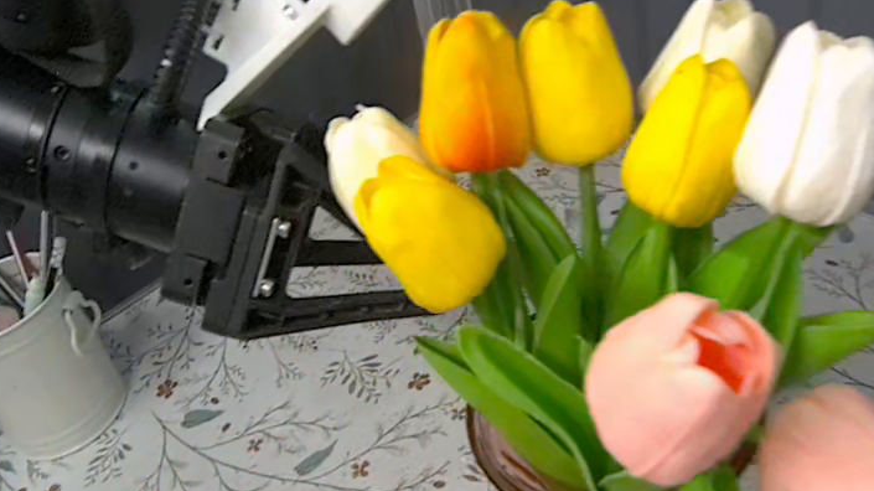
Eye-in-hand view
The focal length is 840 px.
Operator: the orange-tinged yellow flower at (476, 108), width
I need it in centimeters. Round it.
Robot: about 3 cm
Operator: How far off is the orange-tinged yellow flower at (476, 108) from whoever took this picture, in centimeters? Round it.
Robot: about 24 cm
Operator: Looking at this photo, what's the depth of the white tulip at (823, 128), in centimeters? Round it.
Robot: about 20 cm
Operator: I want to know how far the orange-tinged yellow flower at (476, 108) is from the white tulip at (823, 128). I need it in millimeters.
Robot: about 92 mm
